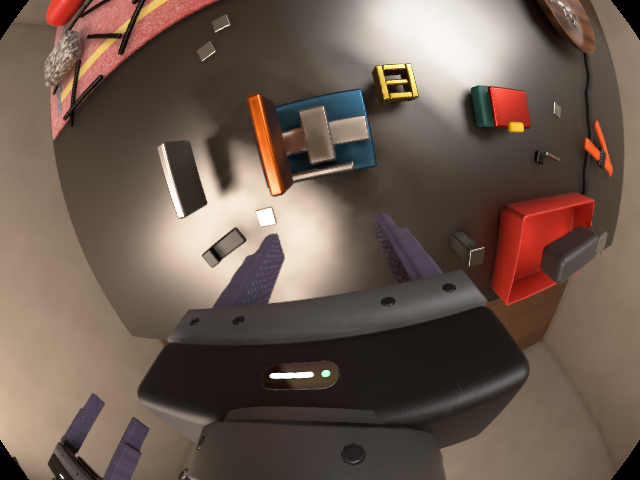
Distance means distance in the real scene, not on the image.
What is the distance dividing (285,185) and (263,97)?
0.083 meters

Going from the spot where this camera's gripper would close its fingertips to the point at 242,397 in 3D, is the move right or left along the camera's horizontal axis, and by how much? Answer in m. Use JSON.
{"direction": "left", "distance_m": 0.025}

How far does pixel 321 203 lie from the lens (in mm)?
306

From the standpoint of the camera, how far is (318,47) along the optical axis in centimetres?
22.0

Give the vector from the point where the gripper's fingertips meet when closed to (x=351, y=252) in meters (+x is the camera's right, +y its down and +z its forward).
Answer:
(0.040, 0.021, 0.148)

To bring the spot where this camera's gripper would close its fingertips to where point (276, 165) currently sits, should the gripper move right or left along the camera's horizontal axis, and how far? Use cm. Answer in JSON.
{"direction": "left", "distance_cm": 4.3}

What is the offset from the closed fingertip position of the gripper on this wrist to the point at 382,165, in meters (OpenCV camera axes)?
(0.076, -0.096, 0.095)

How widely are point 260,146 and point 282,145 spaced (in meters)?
0.041

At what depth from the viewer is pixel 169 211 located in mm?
320

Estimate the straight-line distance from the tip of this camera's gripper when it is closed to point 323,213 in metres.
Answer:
0.131

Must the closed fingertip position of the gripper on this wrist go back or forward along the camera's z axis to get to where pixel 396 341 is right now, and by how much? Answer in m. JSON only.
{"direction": "back", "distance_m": 0.135}

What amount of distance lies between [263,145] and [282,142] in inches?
1.73

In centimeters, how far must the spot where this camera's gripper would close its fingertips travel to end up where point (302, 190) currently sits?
13.5

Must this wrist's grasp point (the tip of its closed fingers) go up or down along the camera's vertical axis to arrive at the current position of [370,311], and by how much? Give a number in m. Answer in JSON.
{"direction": "down", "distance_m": 0.023}

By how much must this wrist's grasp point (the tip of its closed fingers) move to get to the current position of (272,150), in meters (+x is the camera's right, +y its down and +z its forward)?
(-0.046, -0.073, -0.007)

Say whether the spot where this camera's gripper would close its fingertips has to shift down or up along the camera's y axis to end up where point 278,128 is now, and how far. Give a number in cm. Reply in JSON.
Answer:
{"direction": "up", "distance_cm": 10.9}

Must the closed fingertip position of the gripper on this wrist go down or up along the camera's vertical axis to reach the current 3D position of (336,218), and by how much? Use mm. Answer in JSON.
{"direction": "up", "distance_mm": 28}

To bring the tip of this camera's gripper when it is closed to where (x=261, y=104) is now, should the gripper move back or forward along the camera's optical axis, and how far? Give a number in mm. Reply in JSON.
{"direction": "back", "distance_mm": 23}

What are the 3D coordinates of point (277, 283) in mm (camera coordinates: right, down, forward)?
(-69, 71, 363)

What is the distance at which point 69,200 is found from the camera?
317 millimetres
